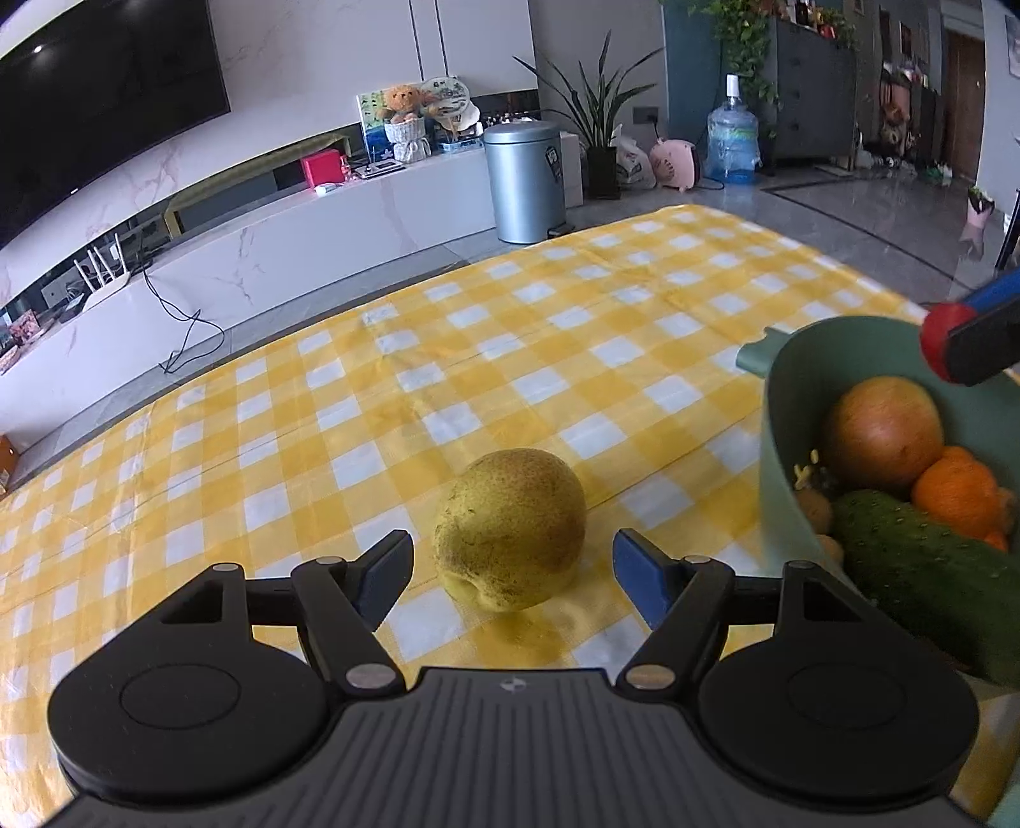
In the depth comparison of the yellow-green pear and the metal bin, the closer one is the yellow-green pear.
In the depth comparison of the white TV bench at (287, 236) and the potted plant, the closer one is the white TV bench.
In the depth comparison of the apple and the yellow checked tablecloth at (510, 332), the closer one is the apple.
